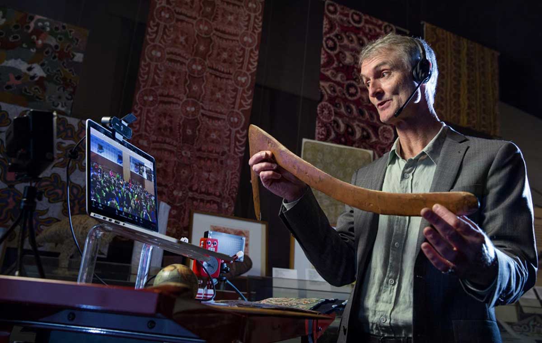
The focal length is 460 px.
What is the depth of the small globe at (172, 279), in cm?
113.4
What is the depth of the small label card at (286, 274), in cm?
428.1
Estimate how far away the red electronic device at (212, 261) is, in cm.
163.4
